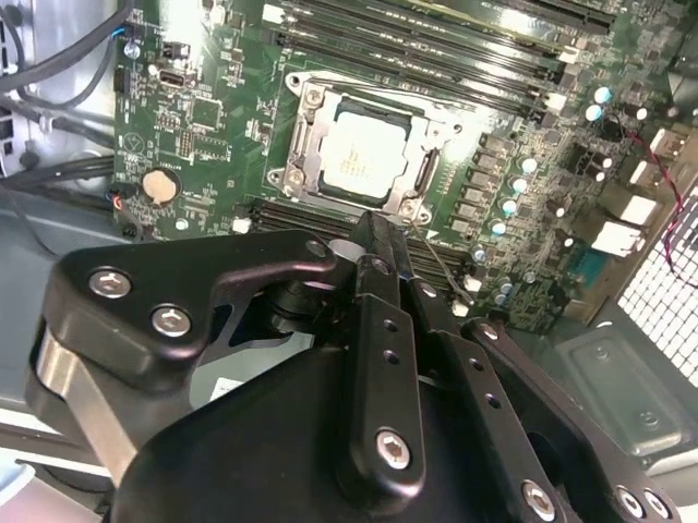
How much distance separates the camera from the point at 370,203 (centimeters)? That's 26.4 cm.
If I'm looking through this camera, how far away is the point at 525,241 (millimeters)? Roughly 277 mm from the viewpoint.
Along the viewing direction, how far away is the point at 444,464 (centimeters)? Somewhere near 7.2 cm.
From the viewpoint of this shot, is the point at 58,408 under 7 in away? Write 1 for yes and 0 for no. 1
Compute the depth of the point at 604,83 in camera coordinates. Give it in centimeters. Roughly 23.2 cm.
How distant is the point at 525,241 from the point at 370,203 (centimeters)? Best guess: 10.4 cm.
